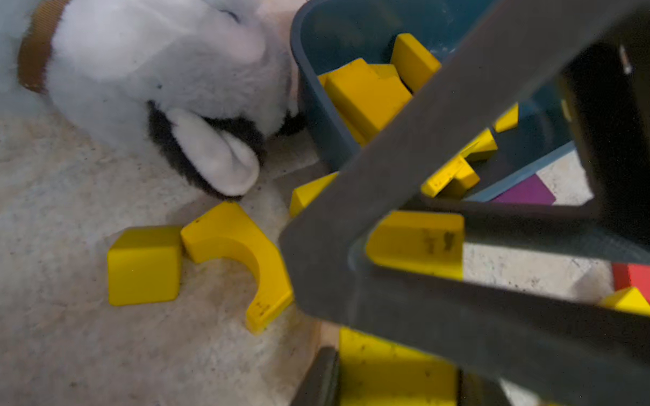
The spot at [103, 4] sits 16.3 cm from the camera.
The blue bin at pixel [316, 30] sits 24.1 cm from the camera.
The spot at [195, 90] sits 17.0 cm from the camera.
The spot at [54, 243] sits 21.3 cm from the camera.
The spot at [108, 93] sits 16.9 cm from the camera.
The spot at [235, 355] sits 20.3 cm from the camera.
